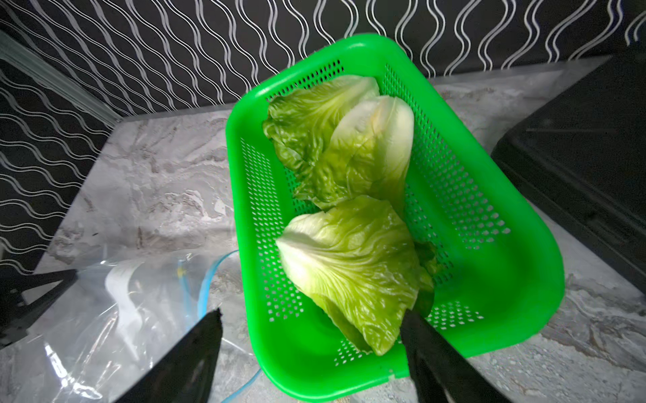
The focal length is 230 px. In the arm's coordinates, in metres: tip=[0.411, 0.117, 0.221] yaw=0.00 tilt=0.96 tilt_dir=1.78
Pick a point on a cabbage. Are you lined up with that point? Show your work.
Cabbage: pixel (348, 256)
Spot straight below the gripper: (352, 324)
Offset right in the image ≈ 0.002 m
Offset up in the image ≈ 0.050 m
Image right, in the arm's axes = (cos(yaw), sin(yaw)) = (cos(0.00), sin(0.00)) = (1.000, 0.000)
Image up, in the arm's axes = (-sin(yaw), cos(yaw)) = (0.000, 1.000)
Move = offset right · image right + offset up · image up = 0.002 · (1.000, 0.000) + 0.050 · (0.000, 1.000) = (0.002, 0.050) m
Target = tip + move = (0.411, 0.117) + (0.002, 0.050) = (0.413, 0.167) m
Distance to move = √(0.002² + 0.050²) = 0.050 m
Lined up (within 0.02 m)? 0.050 ≥ 0.02, so no
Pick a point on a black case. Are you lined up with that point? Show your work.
Black case: pixel (570, 155)
Spot straight below the gripper: (352, 324)
Offset right in the image ≈ 0.220 m
Offset up in the image ≈ 0.139 m
Image right, in the arm's axes = (cos(yaw), sin(yaw)) = (cos(0.00), sin(0.00)) = (1.000, 0.000)
Image up, in the arm's axes = (-sin(yaw), cos(yaw)) = (0.000, 1.000)
Move = offset right · image right + offset up · image up = 0.220 · (1.000, 0.000) + 0.139 · (0.000, 1.000) = (0.220, 0.139) m
Target = tip + move = (0.411, 0.117) + (0.220, 0.139) = (0.631, 0.256) m
Distance to move = √(0.220² + 0.139²) = 0.260 m
Lined up (within 0.02 m)? 0.260 ≥ 0.02, so no
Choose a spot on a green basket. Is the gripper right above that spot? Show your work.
Green basket: pixel (501, 283)
Spot straight below the gripper: (352, 324)
Offset right in the image ≈ 0.132 m
Offset up in the image ≈ 0.032 m
Image right, in the arm's axes = (cos(yaw), sin(yaw)) = (cos(0.00), sin(0.00)) = (1.000, 0.000)
Image up, in the arm's axes = (-sin(yaw), cos(yaw)) = (0.000, 1.000)
Move = offset right · image right + offset up · image up = 0.132 · (1.000, 0.000) + 0.032 · (0.000, 1.000) = (0.132, 0.032) m
Target = tip + move = (0.411, 0.117) + (0.132, 0.032) = (0.543, 0.149) m
Distance to move = √(0.132² + 0.032²) = 0.136 m
Lined up (within 0.02 m)? 0.136 ≥ 0.02, so no
